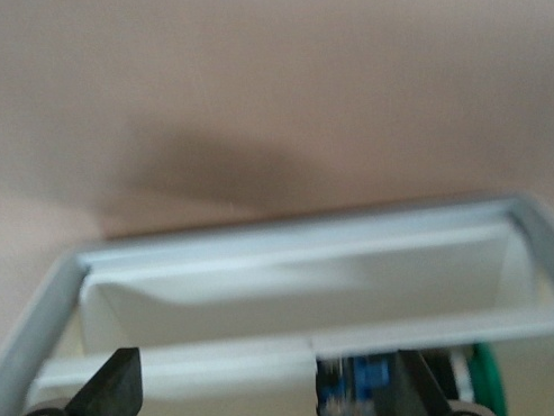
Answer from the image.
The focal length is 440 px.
**Depth check: which is nearer the camera, the point at (291,24) or the point at (460,171)? Answer in a sentence.**
That's the point at (291,24).

**distance from the point at (291,24) to the point at (536,92)? Roughly is fine. Answer in a sentence.**
I get 13 cm.

**Work out how far the point at (18,1) is from the point at (279,138). Roughly is fine. Tell me briefly.**
Somewhere around 14 cm.

**i need the depth for the point at (18,1)
Roughly is fine. Answer in a sentence.**
The point at (18,1) sits about 20 cm away.

